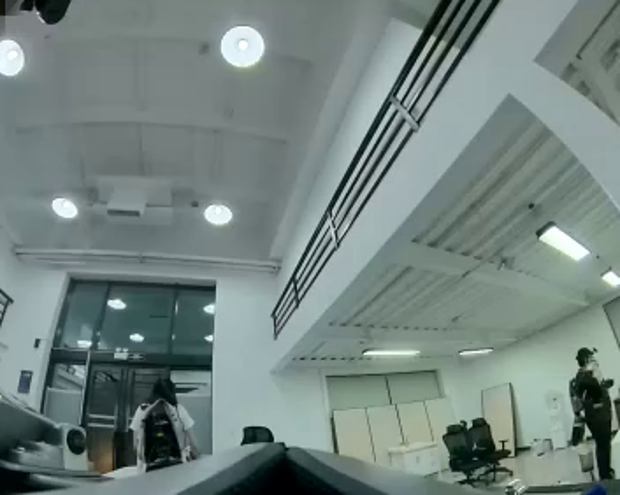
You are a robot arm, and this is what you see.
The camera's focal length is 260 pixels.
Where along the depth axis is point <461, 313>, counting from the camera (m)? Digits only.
3.90
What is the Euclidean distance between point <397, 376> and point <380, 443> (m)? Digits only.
1.69
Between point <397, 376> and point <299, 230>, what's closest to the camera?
point <299, 230>
